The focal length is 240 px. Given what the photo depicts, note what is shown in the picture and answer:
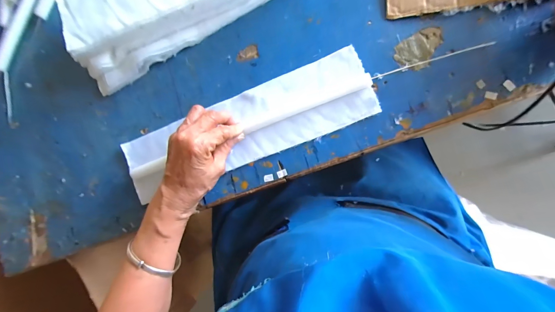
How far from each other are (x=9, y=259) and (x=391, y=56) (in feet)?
1.989

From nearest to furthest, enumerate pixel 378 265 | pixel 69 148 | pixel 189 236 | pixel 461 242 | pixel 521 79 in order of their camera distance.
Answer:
pixel 378 265, pixel 521 79, pixel 461 242, pixel 69 148, pixel 189 236

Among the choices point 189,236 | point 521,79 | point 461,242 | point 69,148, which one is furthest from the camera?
point 189,236

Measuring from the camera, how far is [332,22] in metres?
0.309

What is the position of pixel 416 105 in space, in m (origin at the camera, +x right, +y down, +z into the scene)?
(0.168, -0.061, 0.290)

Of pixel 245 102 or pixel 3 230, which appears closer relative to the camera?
pixel 245 102

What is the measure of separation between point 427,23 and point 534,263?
137.7 cm

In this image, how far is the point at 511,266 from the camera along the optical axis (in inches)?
42.74

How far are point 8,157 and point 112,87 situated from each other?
0.666 ft

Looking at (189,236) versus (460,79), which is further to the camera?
(189,236)

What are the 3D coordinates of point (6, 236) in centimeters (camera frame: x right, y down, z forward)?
(-40.9, 12.1, 36.3)

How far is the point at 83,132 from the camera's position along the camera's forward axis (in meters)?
0.351

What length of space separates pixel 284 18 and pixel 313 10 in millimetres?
39

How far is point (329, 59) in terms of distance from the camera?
302 mm

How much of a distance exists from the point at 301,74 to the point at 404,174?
8.82 inches

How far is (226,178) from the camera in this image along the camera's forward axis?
0.322 m

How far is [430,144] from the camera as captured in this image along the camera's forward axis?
3.445 ft

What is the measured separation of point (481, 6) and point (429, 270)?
307 millimetres

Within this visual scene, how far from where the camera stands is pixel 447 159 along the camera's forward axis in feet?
3.402

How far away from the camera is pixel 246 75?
0.325m

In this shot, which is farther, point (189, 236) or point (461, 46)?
point (189, 236)

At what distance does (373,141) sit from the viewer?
29.6 centimetres

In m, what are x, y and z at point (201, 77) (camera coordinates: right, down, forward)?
(-0.105, -0.108, 0.332)
